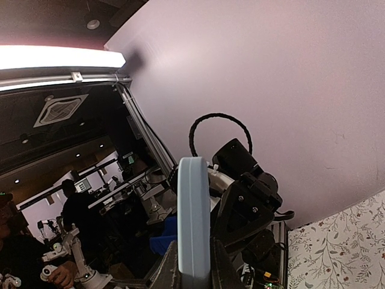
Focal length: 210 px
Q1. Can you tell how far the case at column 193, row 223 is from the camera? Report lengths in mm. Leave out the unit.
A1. 72

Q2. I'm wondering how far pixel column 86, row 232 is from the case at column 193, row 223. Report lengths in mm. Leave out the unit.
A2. 3210

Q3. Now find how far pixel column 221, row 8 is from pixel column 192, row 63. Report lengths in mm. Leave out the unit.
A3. 207

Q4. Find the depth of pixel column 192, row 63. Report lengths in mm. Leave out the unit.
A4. 631

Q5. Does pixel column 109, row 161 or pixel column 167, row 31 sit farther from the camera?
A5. pixel column 109, row 161

